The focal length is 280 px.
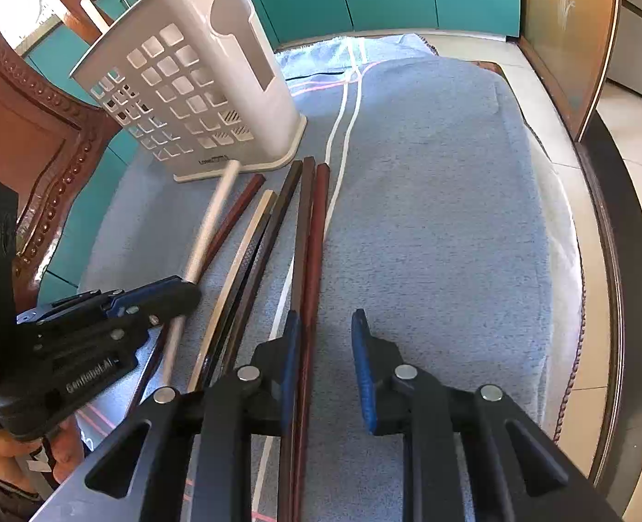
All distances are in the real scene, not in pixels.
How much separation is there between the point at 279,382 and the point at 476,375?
9.0 centimetres

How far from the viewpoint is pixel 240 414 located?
0.06 metres

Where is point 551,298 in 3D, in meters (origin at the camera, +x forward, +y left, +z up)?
(0.109, -0.117, -0.021)

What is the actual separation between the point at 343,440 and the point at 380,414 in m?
0.06

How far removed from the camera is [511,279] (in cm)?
12.1

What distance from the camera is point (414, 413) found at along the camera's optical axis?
63mm

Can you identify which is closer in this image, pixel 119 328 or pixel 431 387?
pixel 431 387

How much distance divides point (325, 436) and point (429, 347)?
0.219 feet

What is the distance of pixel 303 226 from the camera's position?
173mm

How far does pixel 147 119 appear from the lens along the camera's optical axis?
173 millimetres

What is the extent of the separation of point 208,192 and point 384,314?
6.96 inches

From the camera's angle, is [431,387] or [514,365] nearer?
[431,387]

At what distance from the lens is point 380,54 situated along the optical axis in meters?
0.21

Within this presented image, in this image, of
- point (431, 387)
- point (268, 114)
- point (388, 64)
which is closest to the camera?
point (431, 387)

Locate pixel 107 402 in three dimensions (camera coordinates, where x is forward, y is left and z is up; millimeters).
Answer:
(168, 184, -124)

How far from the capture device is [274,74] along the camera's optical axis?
0.572ft

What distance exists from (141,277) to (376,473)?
0.740ft

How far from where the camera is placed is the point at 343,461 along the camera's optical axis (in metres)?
0.11

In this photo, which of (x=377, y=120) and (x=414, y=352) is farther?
(x=377, y=120)

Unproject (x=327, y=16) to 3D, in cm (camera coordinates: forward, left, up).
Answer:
(104.8, -2.6, 124.4)

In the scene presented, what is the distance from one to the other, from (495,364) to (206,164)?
0.822 ft

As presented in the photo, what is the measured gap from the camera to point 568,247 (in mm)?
118

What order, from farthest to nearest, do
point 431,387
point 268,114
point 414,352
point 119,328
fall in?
point 268,114, point 414,352, point 119,328, point 431,387
